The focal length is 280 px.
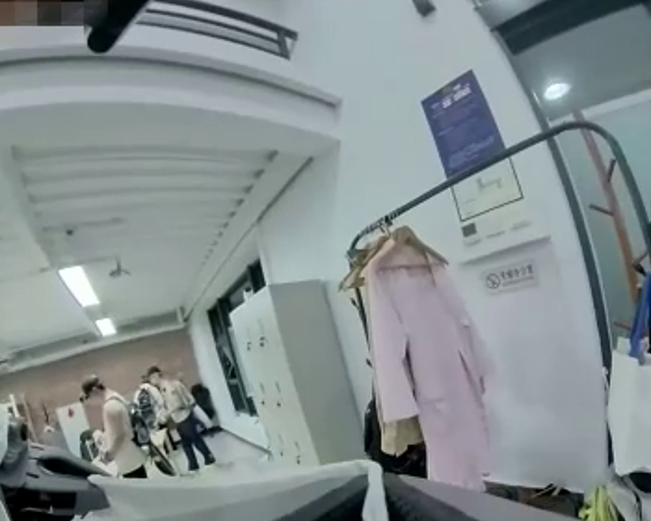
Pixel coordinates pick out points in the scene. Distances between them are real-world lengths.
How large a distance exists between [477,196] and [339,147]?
1.021 meters

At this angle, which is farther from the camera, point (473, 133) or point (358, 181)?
point (358, 181)

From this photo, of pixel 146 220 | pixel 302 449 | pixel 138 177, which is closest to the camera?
pixel 302 449

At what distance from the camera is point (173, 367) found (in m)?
5.565

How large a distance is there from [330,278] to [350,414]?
985 mm

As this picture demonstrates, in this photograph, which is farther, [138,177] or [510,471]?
[138,177]

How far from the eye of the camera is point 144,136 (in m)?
1.456

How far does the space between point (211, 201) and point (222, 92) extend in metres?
1.404

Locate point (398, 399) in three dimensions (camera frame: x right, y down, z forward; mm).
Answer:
(204, 391, 713)

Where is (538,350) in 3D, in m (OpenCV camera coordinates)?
(0.881, 0.337, 0.917)

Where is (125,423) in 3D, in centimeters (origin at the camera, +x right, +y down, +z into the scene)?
(-171.8, 120.5, 188.1)

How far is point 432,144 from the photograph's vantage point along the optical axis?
1316 millimetres

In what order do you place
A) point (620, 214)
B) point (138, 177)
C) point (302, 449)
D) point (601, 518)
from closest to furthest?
point (601, 518) → point (620, 214) → point (302, 449) → point (138, 177)

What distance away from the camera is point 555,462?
0.775m

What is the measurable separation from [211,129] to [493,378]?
195.3 cm

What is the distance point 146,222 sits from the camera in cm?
266.9

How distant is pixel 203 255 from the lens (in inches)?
154.88

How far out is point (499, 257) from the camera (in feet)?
3.544

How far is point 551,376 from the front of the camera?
859mm

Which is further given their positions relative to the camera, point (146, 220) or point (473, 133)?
point (146, 220)

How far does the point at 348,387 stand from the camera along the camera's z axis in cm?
184.9

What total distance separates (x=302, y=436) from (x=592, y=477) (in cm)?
170.5

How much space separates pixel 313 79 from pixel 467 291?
5.361 ft
